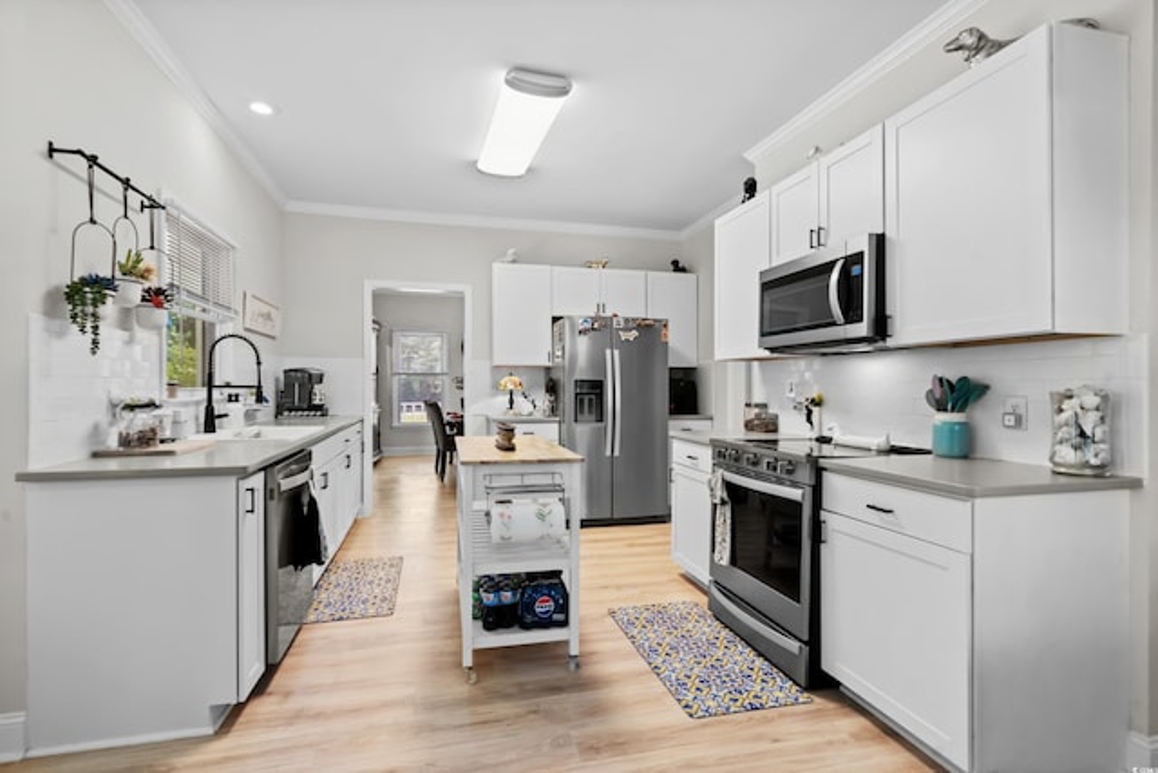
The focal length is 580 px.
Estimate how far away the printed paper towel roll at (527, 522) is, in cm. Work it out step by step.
Edges: (489, 523), (565, 517)
True size ≈ 30.1 cm
Size in pixels = sqrt((565 - 489)^2 + (523 - 517)^2) = 76 px
Depth = focal length * true size / size in pixels = 580 * 30.1 / 76 = 229.7 cm
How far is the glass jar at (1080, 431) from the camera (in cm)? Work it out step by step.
Edges: (1080, 385), (1080, 474)
True size ≈ 27.2 cm
Size in pixels = 474 - 385 = 89 px
Depth = focal length * true size / size in pixels = 580 * 27.2 / 89 = 177.3 cm
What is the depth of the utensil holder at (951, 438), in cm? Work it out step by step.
Edges: (952, 412), (952, 458)
True size ≈ 17.6 cm
Size in pixels = 458 - 412 = 46 px
Depth = focal length * true size / size in pixels = 580 * 17.6 / 46 = 221.9 cm
